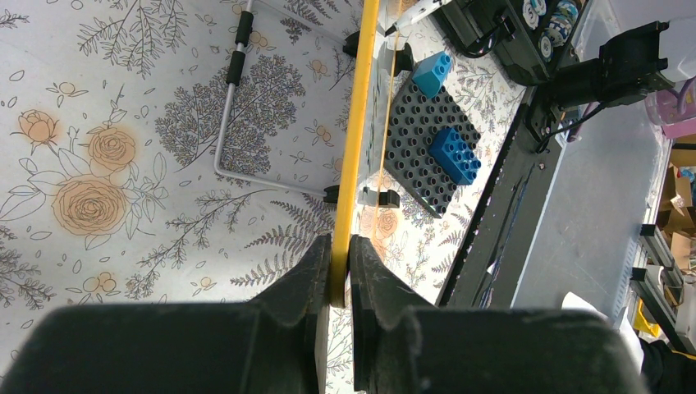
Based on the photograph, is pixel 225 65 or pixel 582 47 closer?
pixel 225 65

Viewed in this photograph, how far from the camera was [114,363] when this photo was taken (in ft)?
0.101

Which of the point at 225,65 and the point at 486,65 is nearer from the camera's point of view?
the point at 225,65

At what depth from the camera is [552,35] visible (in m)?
0.475

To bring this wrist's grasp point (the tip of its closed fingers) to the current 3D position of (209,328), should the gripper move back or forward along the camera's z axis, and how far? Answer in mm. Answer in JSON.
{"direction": "back", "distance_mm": 117}

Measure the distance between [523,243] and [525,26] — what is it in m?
0.292

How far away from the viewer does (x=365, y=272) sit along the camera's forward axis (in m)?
0.100

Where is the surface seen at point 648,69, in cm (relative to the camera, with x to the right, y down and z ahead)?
(36.6, -16.1, 42.7)

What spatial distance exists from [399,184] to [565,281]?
0.400m

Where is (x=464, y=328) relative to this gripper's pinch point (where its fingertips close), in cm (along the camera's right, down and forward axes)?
(1.3, -0.7, -11.6)

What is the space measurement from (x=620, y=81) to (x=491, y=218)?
0.787 ft

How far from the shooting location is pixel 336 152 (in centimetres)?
33.8

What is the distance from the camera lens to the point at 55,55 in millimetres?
221

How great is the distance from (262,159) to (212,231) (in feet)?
0.231

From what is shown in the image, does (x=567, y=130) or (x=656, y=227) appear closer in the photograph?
(x=567, y=130)

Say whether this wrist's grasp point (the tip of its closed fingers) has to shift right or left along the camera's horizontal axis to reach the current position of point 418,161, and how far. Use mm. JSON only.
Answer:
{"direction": "right", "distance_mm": 77}

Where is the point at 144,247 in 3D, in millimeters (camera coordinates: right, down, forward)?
(-145, 33, 248)

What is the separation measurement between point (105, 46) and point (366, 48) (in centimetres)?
20.6

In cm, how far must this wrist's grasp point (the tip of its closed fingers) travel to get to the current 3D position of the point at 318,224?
17.9

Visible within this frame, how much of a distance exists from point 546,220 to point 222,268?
49.4cm

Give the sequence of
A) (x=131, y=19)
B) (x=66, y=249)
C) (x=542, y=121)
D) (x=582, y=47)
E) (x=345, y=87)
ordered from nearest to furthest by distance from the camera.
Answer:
(x=66, y=249)
(x=131, y=19)
(x=345, y=87)
(x=542, y=121)
(x=582, y=47)

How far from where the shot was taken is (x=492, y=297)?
1.553ft

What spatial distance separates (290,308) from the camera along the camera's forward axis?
2.91 inches

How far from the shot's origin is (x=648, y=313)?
0.823 metres

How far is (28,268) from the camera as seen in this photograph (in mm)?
213

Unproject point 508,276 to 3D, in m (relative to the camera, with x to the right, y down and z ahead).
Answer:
(0.223, 0.106, 0.494)

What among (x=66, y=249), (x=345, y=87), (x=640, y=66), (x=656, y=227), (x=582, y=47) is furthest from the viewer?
(x=656, y=227)
